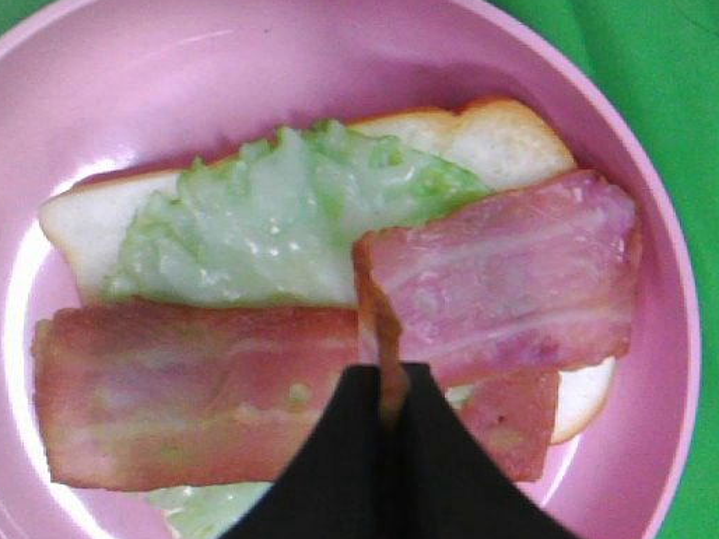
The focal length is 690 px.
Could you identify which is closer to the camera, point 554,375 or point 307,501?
point 307,501

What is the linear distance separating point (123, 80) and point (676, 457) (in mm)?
176

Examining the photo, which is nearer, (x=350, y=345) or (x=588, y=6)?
(x=350, y=345)

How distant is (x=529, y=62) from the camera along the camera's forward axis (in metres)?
0.168

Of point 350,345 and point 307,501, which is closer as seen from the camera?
point 307,501

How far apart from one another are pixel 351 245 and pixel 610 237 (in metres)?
0.068

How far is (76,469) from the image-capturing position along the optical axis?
0.167m

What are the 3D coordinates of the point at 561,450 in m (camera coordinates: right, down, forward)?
(0.059, 0.053, 0.205)

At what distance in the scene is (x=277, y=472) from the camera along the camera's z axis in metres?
0.175

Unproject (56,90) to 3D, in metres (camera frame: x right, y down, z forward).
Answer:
(-0.073, -0.044, 0.169)

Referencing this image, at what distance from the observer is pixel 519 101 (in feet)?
0.585

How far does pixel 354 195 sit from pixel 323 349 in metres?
0.038

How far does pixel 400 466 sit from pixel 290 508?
0.025 metres

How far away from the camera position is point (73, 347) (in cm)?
16.3

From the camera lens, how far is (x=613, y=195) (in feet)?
0.585

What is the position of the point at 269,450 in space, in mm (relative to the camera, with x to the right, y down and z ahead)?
(-22, 44, 174)

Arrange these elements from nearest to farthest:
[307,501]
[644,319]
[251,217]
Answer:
1. [307,501]
2. [251,217]
3. [644,319]

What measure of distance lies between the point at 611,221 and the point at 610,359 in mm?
37

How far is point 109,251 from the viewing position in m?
0.167

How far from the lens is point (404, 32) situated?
0.173 metres

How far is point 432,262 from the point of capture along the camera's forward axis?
17.0cm

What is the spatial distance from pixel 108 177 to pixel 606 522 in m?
0.167

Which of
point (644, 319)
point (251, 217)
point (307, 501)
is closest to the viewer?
point (307, 501)
